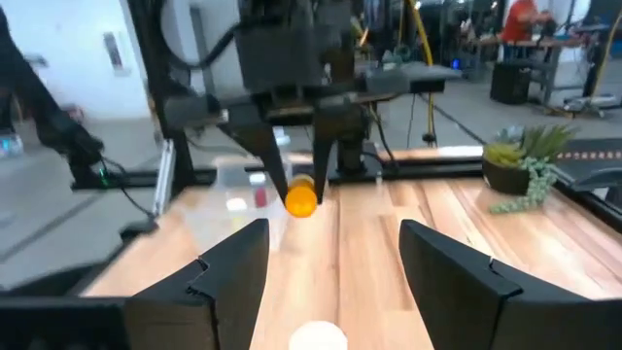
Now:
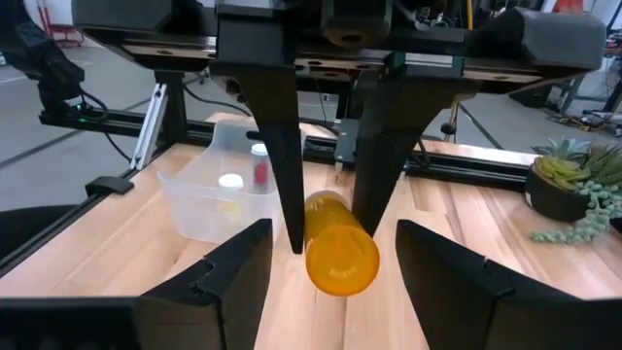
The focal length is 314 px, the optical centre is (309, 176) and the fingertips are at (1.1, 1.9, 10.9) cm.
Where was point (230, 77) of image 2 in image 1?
[235, 134]
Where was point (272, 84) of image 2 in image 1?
[257, 133]
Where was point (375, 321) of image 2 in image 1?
[363, 288]
